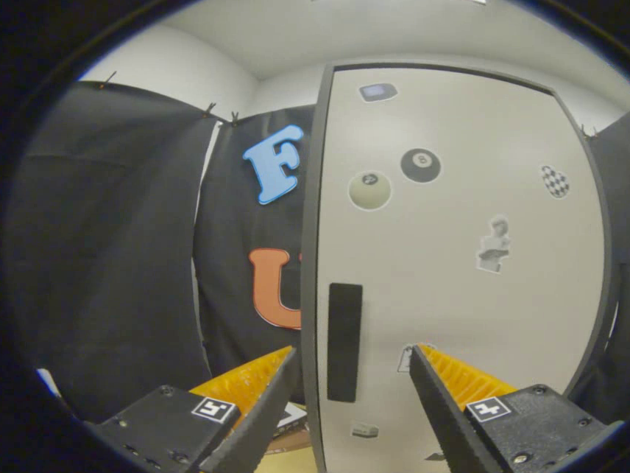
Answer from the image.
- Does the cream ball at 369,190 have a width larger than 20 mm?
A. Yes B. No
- A
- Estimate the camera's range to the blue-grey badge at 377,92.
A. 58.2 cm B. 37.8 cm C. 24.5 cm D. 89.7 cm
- C
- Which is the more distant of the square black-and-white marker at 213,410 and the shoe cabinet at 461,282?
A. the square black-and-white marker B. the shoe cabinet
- B
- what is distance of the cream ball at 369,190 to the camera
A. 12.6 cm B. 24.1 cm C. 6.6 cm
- B
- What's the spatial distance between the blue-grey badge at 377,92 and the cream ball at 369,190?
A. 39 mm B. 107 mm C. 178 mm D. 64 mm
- C
